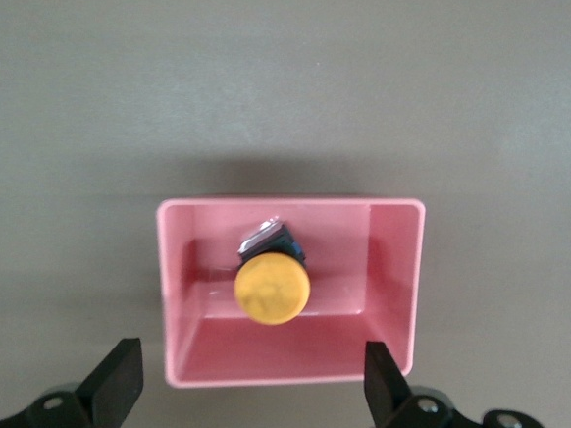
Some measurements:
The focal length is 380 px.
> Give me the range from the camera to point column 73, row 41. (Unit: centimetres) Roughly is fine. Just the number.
24
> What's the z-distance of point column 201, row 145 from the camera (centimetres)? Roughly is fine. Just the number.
26
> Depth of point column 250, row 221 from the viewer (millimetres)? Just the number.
272
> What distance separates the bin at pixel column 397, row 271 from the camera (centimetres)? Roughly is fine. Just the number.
24
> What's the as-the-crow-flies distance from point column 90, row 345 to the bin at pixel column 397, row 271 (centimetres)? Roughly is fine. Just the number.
23
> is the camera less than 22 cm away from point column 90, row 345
no
